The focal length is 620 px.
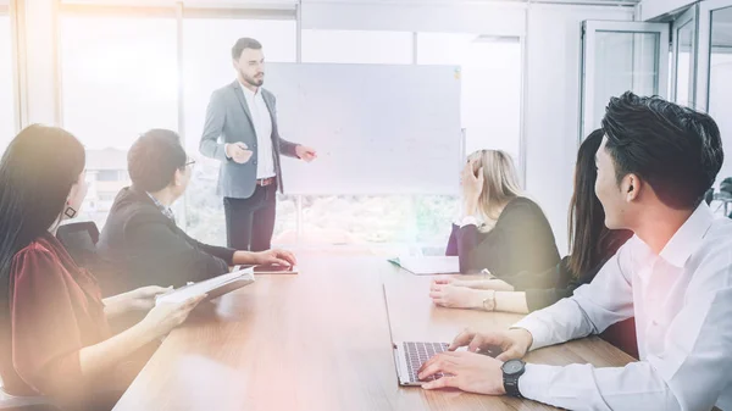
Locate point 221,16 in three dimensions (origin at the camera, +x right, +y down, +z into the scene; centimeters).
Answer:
(-113, -148, 488)

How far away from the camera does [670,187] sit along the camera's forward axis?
1.26m

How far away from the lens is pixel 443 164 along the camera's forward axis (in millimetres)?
4883

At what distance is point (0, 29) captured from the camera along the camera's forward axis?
4.74m

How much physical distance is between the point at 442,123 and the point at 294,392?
12.6 feet

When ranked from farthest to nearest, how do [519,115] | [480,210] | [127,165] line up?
[519,115]
[480,210]
[127,165]

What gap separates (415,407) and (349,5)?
416 centimetres

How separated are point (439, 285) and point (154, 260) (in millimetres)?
1118

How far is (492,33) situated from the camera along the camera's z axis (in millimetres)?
4996

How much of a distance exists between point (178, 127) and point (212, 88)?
0.40m

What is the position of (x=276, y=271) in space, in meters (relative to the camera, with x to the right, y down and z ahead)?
(-0.38, 0.28, 2.62)

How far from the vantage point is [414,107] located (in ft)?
15.9

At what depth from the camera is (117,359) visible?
1.60 metres

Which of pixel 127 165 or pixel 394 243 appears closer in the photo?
pixel 127 165

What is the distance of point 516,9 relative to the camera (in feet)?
16.4

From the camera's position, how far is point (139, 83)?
4980 mm

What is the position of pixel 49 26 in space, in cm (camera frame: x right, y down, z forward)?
(-242, -137, 477)

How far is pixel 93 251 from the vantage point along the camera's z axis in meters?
2.49

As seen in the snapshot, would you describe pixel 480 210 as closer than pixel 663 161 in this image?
No

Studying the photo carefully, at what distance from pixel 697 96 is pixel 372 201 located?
244 cm

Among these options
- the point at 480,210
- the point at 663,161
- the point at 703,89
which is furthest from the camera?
the point at 703,89

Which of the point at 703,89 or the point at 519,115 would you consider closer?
the point at 703,89

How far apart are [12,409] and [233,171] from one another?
129 inches
